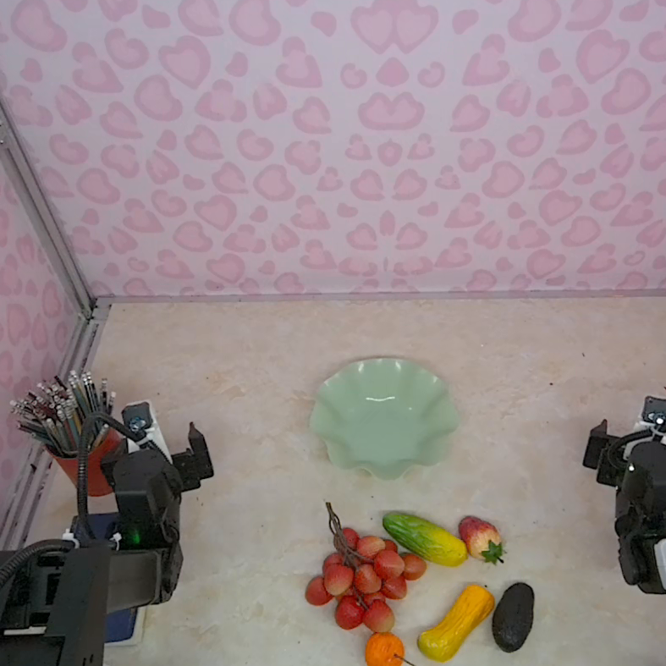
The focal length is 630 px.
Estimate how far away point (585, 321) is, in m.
1.210
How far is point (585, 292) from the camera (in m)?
1.273
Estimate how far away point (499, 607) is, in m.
0.833
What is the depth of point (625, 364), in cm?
113.0
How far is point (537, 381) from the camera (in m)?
1.110
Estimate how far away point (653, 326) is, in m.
1.206
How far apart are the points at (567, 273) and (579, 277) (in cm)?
2.9
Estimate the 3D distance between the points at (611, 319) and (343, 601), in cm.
74.4
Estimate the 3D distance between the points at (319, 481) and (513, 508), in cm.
29.7
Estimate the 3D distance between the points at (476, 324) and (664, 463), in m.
0.524
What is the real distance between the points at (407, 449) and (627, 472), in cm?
34.9
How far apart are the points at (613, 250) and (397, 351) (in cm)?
45.4
